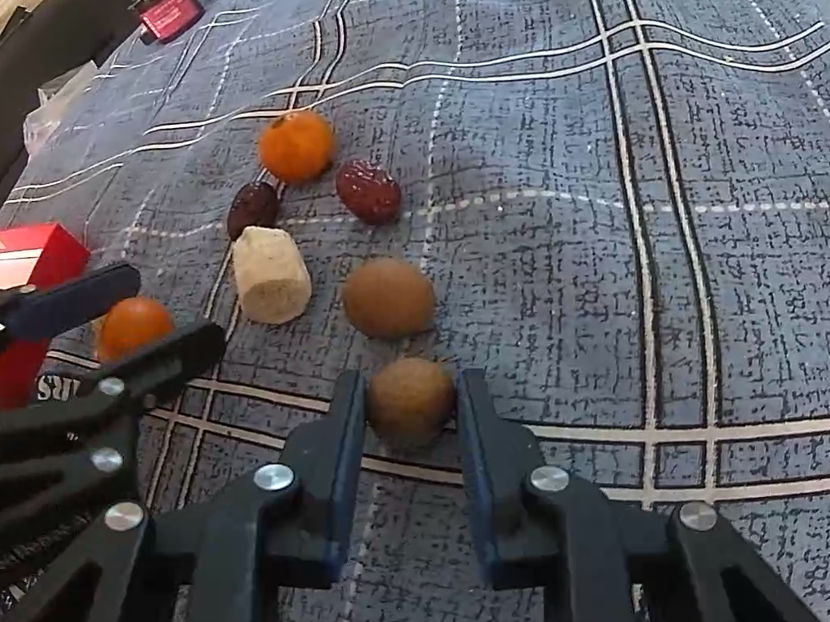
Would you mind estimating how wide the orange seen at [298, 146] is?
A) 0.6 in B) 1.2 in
B)
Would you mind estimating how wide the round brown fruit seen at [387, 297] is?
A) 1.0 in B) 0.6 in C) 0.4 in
A)
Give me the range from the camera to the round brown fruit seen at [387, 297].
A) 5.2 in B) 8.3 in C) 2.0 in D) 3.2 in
A)
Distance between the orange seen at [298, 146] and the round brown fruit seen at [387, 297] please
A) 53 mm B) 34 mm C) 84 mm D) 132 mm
C)
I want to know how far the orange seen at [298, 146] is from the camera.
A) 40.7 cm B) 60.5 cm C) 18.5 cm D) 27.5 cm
C)
